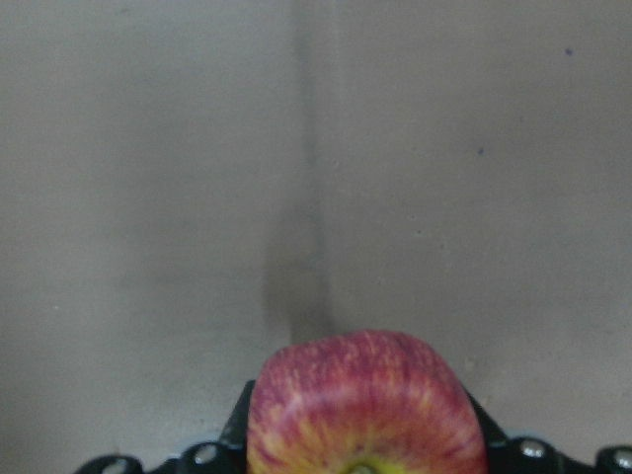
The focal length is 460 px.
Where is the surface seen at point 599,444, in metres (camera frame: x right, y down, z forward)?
(0.096, 0.073, 0.157)

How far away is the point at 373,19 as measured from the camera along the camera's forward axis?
165mm

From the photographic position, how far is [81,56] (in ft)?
0.570

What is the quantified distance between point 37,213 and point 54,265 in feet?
0.069

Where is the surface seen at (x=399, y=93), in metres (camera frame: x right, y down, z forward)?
(0.028, -0.051, 0.164)

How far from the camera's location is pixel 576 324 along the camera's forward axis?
158mm

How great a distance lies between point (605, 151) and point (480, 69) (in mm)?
52

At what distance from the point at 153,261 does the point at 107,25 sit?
92mm

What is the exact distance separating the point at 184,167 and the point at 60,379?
0.309 ft

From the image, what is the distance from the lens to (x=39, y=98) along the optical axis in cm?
17.5

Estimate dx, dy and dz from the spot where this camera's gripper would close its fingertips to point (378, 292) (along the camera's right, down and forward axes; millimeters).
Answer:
(10, -39, 4)

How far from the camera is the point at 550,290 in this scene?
15.9 cm

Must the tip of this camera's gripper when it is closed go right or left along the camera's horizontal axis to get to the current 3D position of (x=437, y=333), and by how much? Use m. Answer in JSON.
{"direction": "right", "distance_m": 0.030}

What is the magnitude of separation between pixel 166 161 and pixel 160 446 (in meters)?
0.107

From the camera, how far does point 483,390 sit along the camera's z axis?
161 mm

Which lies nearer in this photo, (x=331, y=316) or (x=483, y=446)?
(x=483, y=446)

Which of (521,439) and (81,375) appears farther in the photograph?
(81,375)

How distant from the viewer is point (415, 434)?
0.346 feet

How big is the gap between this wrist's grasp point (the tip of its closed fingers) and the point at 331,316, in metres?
0.032

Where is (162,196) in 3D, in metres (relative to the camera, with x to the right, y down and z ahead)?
(-0.060, -0.014, 0.171)

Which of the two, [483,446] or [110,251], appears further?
[110,251]

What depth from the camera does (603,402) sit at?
0.157 meters

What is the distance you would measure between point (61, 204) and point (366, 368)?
135mm

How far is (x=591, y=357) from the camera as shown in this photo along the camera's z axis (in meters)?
0.158
